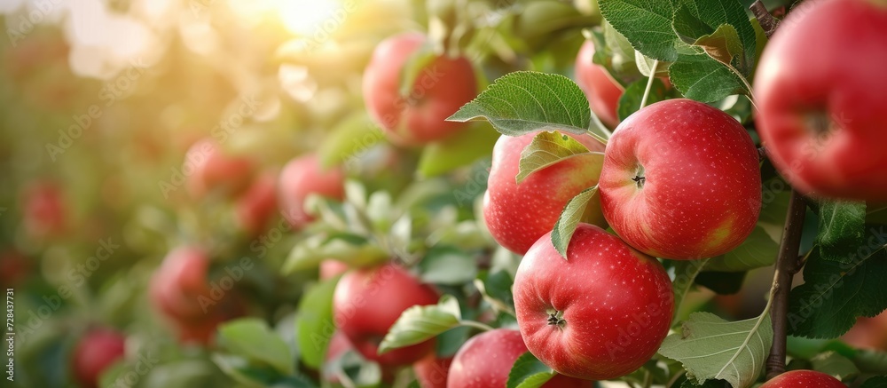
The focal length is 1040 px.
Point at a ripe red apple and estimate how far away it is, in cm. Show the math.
Pixel: (680, 180)
Opposite edges: (608, 143), (757, 219)
Span in pixels = √((757 - 608)² + (219 - 143)²) = 167 px
Physical span ≈ 7.1 cm
Depth = focal length × physical span / span in pixels = 1040 × 7.1 / 167 = 44.2 cm
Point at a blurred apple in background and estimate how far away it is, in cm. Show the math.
Pixel: (419, 97)
Opposite edges: (369, 64), (464, 124)
Span in pixels = √((464 - 369)² + (124 - 64)²) = 112 px
Physical span ≈ 8.2 cm
Depth = focal length × physical span / span in pixels = 1040 × 8.2 / 112 = 76.1 cm
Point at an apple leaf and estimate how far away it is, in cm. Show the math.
Pixel: (530, 105)
Opposite edges: (447, 119), (587, 105)
Span in pixels = √((587 - 447)² + (119 - 105)²) = 141 px
Physical span ≈ 6.6 cm
Depth = focal length × physical span / span in pixels = 1040 × 6.6 / 141 = 48.7 cm
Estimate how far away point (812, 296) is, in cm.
49.3
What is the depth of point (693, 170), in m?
0.437
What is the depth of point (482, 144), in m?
0.789
